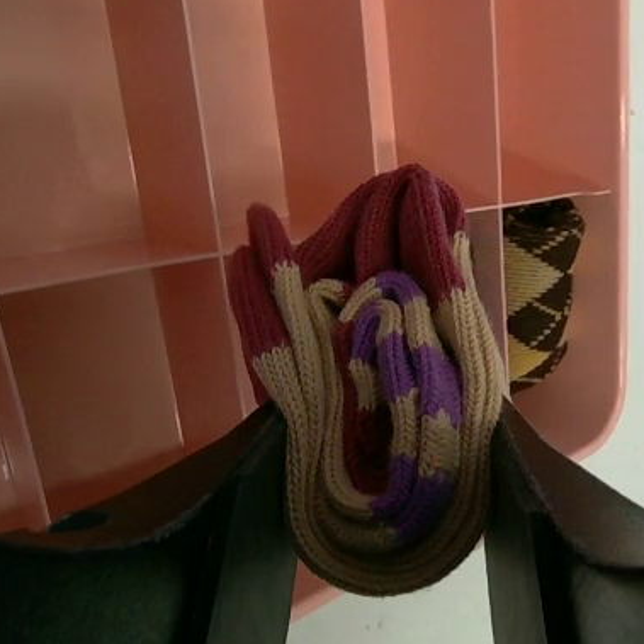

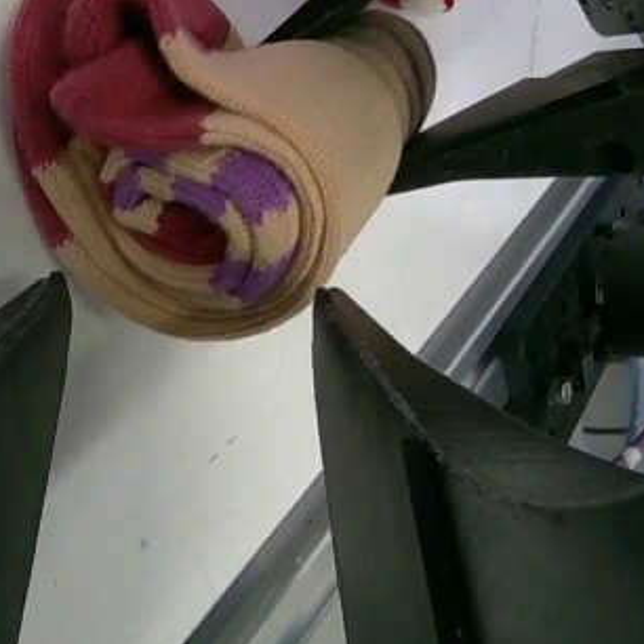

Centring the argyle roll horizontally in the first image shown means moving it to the left.
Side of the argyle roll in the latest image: left.
